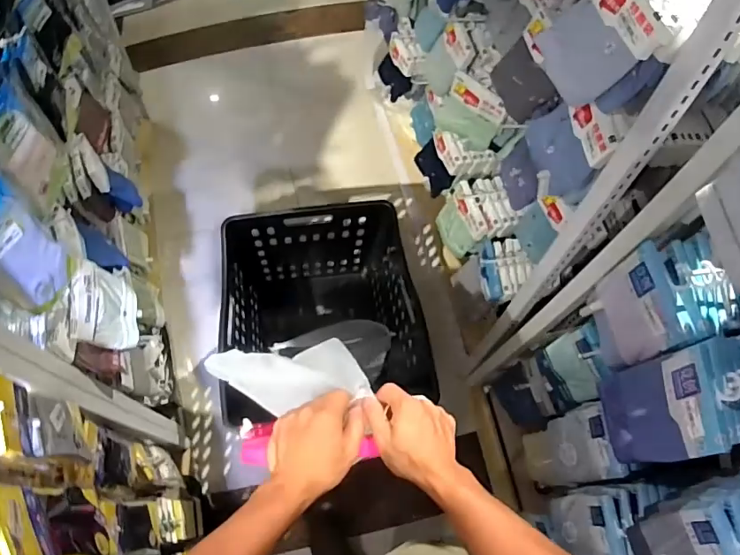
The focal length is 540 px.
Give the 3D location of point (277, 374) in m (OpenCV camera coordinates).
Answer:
(-0.130, 0.135, 0.745)

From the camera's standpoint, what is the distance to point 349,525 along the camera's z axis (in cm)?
142.8

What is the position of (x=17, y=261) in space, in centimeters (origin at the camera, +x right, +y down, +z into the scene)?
(-46.9, -3.3, 61.3)

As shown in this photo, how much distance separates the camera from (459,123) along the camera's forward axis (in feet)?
3.761

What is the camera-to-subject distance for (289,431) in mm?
547

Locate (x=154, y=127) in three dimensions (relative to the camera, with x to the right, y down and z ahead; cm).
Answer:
(-90.9, -64.9, 211.1)

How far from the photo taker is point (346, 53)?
6.917 ft

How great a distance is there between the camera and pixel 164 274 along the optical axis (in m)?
1.794

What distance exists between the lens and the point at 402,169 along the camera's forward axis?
6.221 feet

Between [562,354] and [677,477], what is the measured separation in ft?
1.033

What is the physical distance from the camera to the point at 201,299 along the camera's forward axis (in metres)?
1.810

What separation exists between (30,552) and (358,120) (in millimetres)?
1877

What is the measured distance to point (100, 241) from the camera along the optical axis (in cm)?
97.9

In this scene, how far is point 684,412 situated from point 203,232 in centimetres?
167.1

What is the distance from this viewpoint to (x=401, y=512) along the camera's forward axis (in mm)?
1632

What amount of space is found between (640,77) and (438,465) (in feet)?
1.598

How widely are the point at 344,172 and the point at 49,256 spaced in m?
1.383

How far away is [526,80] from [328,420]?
24.80 inches
